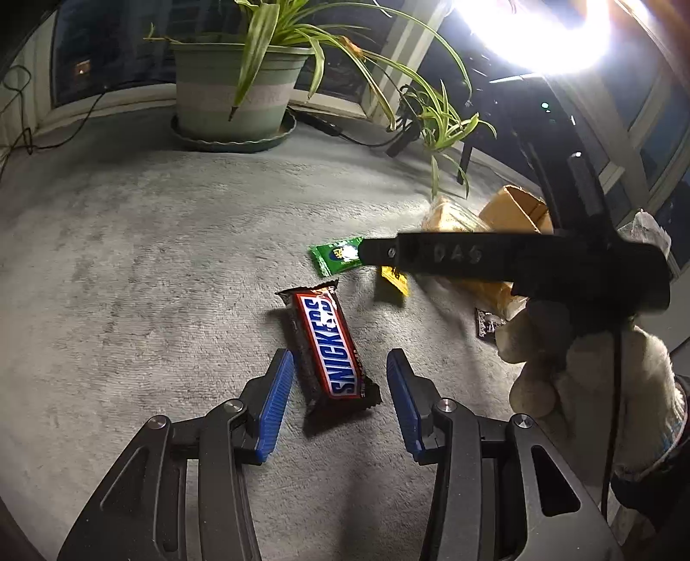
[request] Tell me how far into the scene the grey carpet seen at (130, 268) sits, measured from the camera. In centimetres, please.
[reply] 13.1 cm from the camera.
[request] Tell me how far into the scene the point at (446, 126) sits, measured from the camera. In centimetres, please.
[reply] 24.6 cm from the camera.
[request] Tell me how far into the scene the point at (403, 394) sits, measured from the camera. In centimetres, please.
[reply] 8.5 cm from the camera.
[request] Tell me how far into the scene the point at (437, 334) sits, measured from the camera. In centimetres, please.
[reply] 18.0 cm from the camera.
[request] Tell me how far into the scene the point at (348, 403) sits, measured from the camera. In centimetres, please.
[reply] 12.5 cm from the camera.
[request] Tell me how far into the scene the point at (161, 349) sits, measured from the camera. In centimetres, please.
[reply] 11.5 cm from the camera.
